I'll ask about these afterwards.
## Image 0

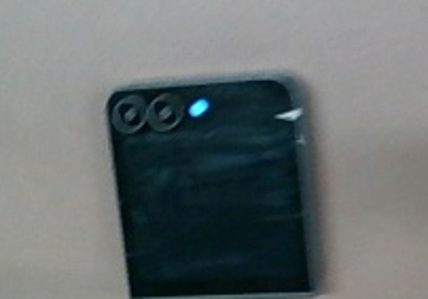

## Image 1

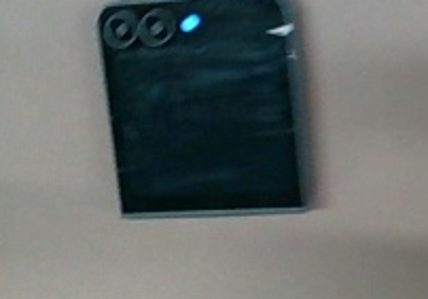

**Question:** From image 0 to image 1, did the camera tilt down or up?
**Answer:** Down

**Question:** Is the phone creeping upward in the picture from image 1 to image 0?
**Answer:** No

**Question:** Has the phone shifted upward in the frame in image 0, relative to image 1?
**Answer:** No

